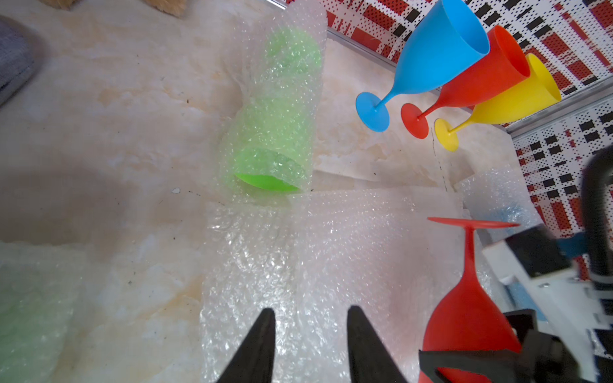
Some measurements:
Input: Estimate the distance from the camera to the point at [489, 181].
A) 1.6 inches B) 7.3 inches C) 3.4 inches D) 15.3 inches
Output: D) 15.3 inches
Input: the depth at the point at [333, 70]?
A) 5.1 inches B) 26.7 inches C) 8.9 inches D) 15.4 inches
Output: D) 15.4 inches
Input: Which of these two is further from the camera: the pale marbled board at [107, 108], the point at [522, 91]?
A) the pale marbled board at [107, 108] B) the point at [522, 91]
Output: B) the point at [522, 91]
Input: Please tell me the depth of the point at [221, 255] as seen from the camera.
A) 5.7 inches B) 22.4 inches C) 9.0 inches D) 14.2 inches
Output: C) 9.0 inches
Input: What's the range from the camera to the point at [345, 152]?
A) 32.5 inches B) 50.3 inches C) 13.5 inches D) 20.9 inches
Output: C) 13.5 inches
